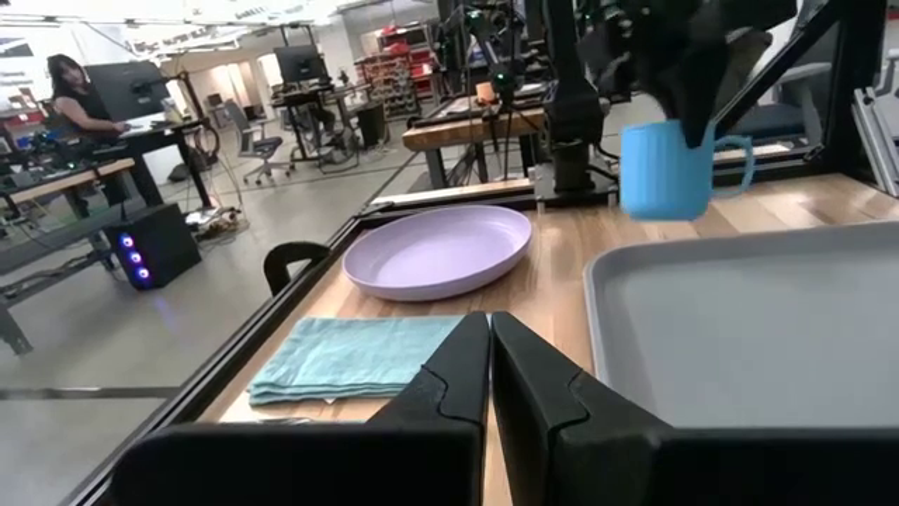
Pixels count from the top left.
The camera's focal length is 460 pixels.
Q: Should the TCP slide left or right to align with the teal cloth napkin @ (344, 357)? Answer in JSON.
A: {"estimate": "left"}
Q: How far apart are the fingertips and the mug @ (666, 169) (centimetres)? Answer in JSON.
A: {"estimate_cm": 38.2}
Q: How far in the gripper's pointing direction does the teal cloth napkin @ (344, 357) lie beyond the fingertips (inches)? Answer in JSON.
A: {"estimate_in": 11.5}
